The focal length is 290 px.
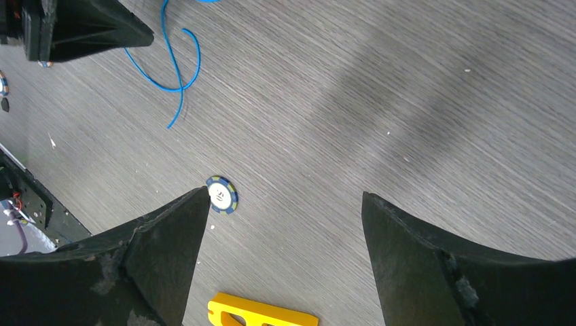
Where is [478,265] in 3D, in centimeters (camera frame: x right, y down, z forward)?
(3.9, 2.1, 6.0)

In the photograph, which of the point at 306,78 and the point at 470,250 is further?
the point at 306,78

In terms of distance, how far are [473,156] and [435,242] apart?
0.413ft

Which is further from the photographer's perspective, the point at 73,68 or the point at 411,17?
the point at 73,68

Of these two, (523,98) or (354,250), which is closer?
(523,98)

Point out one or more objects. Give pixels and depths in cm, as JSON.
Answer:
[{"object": "blue-rimmed chip", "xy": [221, 194], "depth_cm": 28.5}]

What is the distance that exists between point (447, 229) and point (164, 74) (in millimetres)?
270

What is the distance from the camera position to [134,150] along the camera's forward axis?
0.326 metres

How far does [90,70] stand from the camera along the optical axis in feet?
1.040

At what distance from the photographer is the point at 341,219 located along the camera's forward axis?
0.238 m

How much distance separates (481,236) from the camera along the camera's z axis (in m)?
0.195

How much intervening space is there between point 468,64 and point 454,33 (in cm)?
1.9

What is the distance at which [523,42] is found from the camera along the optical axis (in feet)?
0.506

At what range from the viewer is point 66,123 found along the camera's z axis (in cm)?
37.1

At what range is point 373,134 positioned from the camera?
0.205m

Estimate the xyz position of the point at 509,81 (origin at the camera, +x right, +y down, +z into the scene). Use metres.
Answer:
(0.123, -0.046, 0.162)

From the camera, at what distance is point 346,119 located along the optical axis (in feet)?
0.690

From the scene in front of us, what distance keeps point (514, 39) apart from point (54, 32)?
0.273 m
